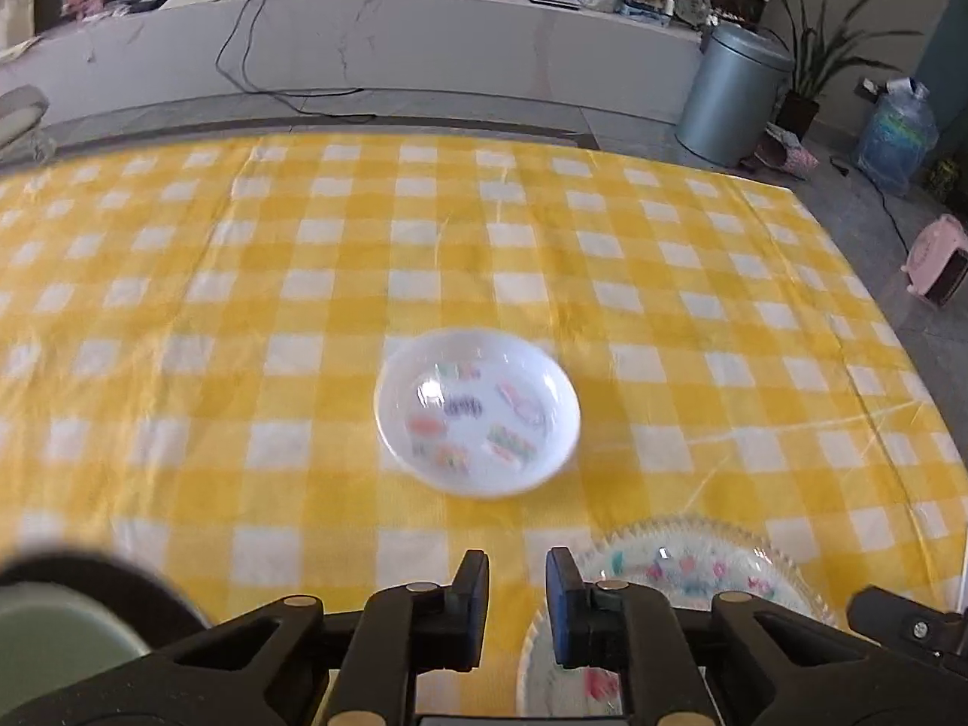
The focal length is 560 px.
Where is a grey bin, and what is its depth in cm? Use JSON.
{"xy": [728, 96], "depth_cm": 126.1}
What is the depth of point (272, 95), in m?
1.261
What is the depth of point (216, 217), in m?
0.330
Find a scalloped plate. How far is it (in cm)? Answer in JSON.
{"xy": [701, 566], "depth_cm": 23.4}
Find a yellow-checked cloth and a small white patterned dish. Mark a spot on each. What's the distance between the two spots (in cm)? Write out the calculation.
Yellow-checked cloth: at (219, 287), depth ≈ 29.4 cm
Small white patterned dish: at (477, 411), depth ≈ 27.2 cm
Gap in the image plane ≈ 17.7 cm
Depth gap = 29.4 − 27.2 = 2.2 cm
Straight-line distance = √(gap in the image plane² + depth gap²) = √(17.7² + 2.2²) = 17.8 cm
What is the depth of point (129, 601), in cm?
10.8
